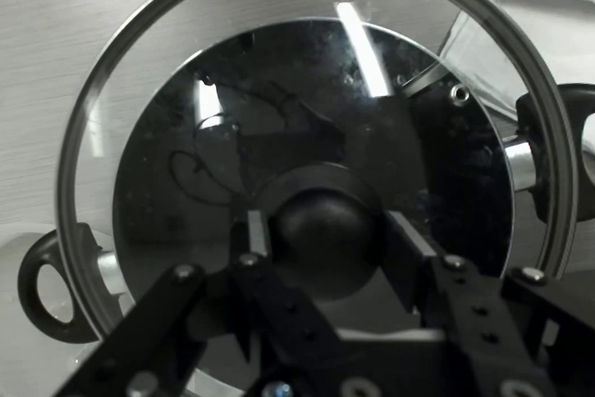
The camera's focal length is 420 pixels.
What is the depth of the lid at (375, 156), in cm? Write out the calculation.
Physical size ≈ 24.4 cm
Edge pixels: (60, 161), (572, 153)
Apparent size = √((572 − 60)² + (161 − 153)²) = 512 px
Distance = focal length × physical size ÷ apparent size = 420 × 24.4 ÷ 512 = 20.0 cm
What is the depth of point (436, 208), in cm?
20.6
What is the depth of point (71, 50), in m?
0.350
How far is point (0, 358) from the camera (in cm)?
41.2
